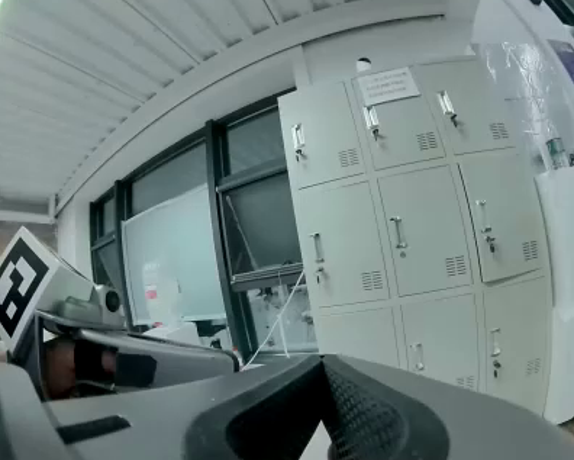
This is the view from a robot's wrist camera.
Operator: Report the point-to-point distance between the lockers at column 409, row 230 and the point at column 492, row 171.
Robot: 37.8 centimetres
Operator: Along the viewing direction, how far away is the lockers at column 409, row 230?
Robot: 66.0 centimetres
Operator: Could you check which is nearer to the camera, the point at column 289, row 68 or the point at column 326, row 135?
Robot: the point at column 326, row 135
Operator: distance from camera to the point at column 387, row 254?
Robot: 68.3 centimetres
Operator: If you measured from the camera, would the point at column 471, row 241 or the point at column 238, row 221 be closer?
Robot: the point at column 471, row 241
